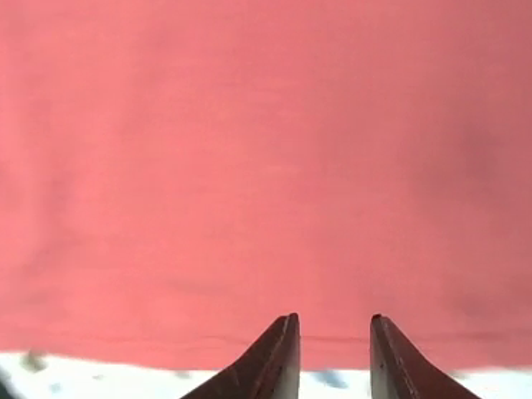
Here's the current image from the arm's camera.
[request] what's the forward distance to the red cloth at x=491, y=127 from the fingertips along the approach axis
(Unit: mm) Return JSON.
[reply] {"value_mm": 63}
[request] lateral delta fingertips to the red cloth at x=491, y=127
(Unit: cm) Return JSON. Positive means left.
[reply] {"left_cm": -4.9}
